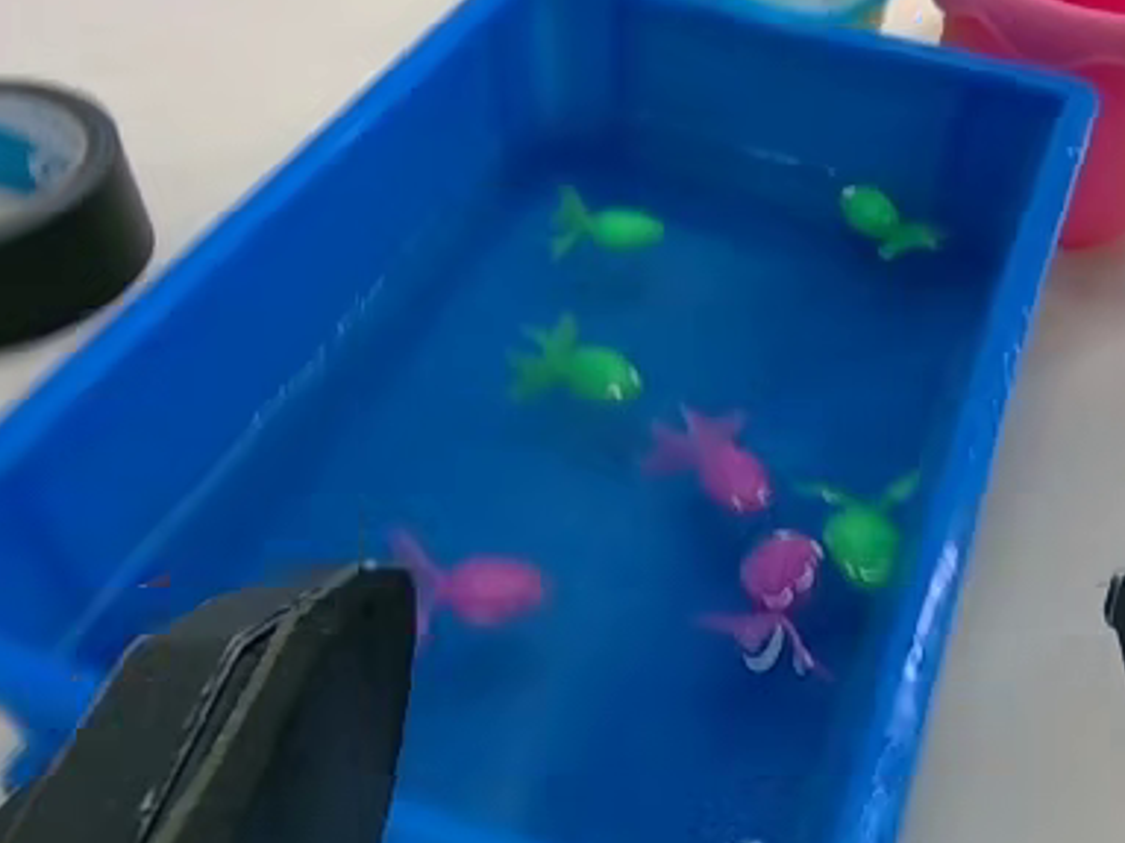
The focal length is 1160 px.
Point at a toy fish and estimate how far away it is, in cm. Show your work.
Position in the image: (588, 371)
Edge pixels: (515, 355), (629, 362)
Size in the image = sqrt((629 - 515)**2 + (362 - 355)**2) = 114 px
Physical size ~ 3.4 cm
Distance = focal length * physical size / size in the image = 1160 * 3.4 / 114 = 34.6 cm
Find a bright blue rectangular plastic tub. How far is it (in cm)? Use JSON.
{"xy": [295, 395], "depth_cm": 31.1}
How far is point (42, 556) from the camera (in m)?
0.244
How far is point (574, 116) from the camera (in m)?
0.402
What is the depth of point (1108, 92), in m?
0.374
